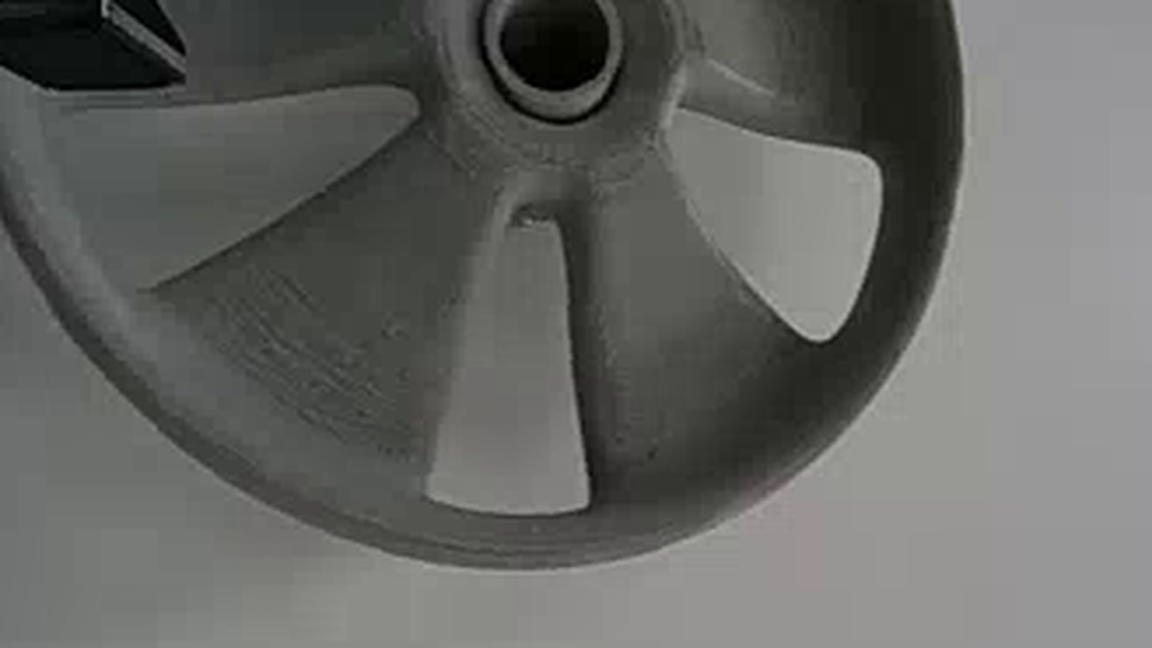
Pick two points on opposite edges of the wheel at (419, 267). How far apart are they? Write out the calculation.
Physical size ≈ 25.5 cm
Opposite edges: (33, 267), (936, 267)
Size in the image = 936 − 33 = 903 px
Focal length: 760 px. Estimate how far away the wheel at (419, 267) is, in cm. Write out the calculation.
Depth = focal length × physical size ÷ size in the image = 760 × 25.5 ÷ 903 = 21.5 cm
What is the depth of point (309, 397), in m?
0.207
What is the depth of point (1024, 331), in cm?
35.4
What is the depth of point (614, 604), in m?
0.317
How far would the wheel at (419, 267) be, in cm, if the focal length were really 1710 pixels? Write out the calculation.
Depth = focal length × physical size ÷ size in the image = 1710 × 25.5 ÷ 903 = 48.3 cm
